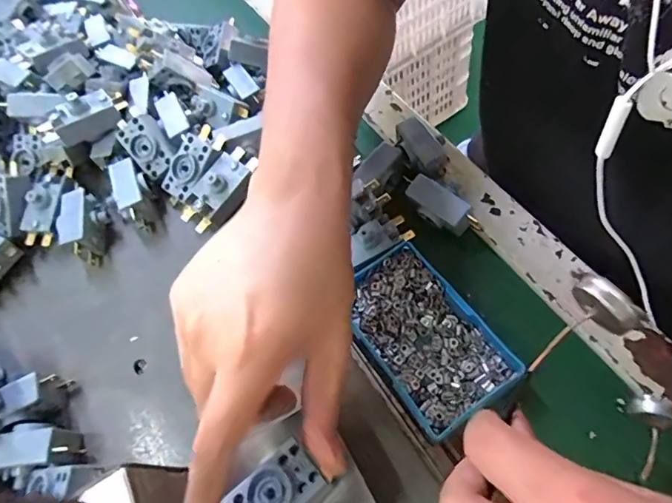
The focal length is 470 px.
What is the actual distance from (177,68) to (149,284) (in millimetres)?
185

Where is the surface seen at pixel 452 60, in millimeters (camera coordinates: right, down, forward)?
(282, -463, 1127)

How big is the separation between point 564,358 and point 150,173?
0.322 m

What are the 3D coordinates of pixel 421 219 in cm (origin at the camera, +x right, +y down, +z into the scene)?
(6.4, -2.4, 34.7)

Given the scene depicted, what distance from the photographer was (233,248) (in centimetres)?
20.6

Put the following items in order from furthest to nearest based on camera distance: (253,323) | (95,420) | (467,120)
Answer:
(467,120), (95,420), (253,323)

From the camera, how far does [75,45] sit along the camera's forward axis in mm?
410

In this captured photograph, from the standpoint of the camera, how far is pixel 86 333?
0.326m

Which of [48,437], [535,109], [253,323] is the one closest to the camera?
[253,323]

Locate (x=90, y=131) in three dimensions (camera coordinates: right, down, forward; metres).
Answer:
(-0.190, -0.093, 0.362)

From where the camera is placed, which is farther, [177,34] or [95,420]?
[177,34]

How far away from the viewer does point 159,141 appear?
0.354 m

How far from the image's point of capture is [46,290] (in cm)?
35.3

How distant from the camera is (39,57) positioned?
0.388m

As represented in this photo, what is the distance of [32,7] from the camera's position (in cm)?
46.0

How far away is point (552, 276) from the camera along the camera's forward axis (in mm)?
317

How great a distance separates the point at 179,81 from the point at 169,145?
0.070m

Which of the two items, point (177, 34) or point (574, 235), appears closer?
point (574, 235)

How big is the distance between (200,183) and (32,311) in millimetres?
158

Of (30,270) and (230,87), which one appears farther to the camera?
(230,87)

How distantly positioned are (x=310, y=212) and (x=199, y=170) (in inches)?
6.14

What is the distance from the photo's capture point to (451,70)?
3.766 ft

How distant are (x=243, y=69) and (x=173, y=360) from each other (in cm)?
27.2
